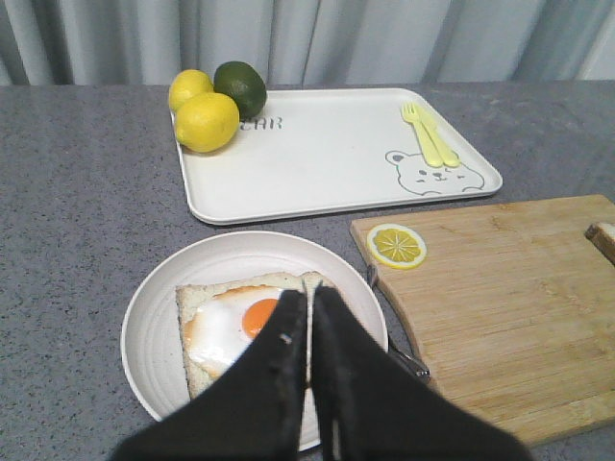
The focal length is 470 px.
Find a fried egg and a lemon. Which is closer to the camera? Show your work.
Fried egg: at (225, 324), depth ≈ 35.3 cm
Lemon: at (394, 244), depth ≈ 45.9 cm
Comparison: 35.3 < 45.9
Closer to the camera: fried egg
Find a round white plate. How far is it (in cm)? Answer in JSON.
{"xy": [229, 256], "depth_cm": 42.7}
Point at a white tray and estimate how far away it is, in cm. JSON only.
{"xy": [323, 151], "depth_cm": 60.3}
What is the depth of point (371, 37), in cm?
79.0
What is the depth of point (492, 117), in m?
0.73
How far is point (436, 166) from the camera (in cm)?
60.3
